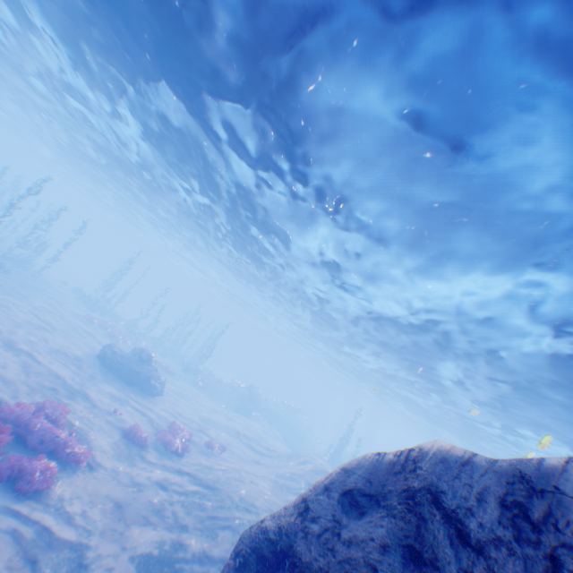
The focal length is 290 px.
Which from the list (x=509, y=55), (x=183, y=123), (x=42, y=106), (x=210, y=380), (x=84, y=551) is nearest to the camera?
(x=509, y=55)

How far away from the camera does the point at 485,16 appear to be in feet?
16.3

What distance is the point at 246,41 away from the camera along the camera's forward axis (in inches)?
319

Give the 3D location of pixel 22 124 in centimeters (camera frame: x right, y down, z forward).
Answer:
(-3319, -2045, 3606)

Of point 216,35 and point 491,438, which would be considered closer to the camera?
point 216,35

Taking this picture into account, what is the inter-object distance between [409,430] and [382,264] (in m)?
54.0

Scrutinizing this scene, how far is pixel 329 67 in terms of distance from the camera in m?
7.33

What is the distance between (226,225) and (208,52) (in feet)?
42.7

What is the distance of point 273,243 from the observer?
19.1 metres

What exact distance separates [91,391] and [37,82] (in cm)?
2277

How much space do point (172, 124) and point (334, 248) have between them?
1021cm

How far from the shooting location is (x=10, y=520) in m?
6.32

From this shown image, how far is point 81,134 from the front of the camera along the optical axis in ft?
81.9

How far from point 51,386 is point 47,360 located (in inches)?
106

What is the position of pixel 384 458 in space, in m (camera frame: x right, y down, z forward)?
(1.70, 2.98, 4.96)

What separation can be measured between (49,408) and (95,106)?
18.1m

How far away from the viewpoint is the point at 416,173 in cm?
831

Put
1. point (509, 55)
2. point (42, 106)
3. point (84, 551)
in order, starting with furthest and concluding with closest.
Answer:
1. point (42, 106)
2. point (84, 551)
3. point (509, 55)

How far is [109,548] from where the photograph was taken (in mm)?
7082

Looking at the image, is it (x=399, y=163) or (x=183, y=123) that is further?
(x=183, y=123)

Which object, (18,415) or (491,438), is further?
(491,438)

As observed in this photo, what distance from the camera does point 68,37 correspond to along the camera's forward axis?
1343cm

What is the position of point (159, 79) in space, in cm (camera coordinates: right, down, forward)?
(-526, -861, 1191)
